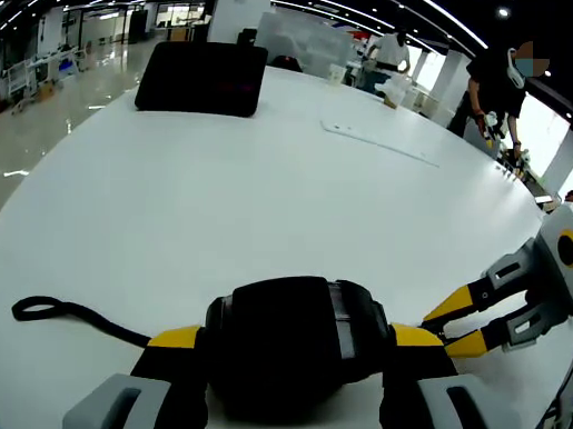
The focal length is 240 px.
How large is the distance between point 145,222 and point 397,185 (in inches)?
13.80

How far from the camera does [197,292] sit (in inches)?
6.25

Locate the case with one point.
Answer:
(296, 338)

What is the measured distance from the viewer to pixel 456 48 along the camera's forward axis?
3721mm

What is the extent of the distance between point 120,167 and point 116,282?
163mm

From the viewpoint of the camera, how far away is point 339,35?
2.753 feet

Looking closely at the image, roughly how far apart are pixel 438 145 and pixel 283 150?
63.3 centimetres

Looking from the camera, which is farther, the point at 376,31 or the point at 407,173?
the point at 376,31

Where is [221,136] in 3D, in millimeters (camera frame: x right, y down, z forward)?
(-96, -116, 325)

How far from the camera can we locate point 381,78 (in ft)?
8.14

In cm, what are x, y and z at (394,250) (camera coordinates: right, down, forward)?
(11.8, 3.9, 23.6)

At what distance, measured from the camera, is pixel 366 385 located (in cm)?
13.0

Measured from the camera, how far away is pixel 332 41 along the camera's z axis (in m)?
0.86

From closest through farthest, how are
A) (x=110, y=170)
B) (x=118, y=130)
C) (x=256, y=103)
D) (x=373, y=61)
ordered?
(x=110, y=170) → (x=118, y=130) → (x=256, y=103) → (x=373, y=61)

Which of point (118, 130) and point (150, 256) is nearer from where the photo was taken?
point (150, 256)

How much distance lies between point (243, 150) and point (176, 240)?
0.17 meters

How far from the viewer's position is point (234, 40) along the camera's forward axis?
12.647 ft

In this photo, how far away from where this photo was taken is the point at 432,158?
515mm
